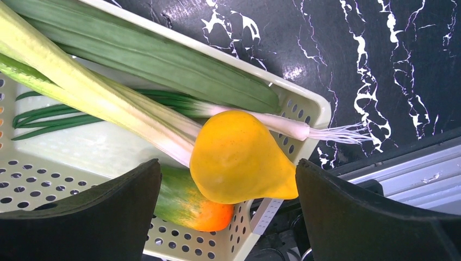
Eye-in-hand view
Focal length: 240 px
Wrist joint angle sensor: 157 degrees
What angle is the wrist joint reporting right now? 157 degrees
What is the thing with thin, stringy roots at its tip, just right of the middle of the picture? It looks like a spring onion, possibly a toy one.
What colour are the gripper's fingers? They're black.
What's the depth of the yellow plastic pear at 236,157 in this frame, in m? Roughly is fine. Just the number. 0.15
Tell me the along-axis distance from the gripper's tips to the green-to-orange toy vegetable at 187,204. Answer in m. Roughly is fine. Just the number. 0.02
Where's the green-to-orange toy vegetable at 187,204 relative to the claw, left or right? left
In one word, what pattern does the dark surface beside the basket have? Marble
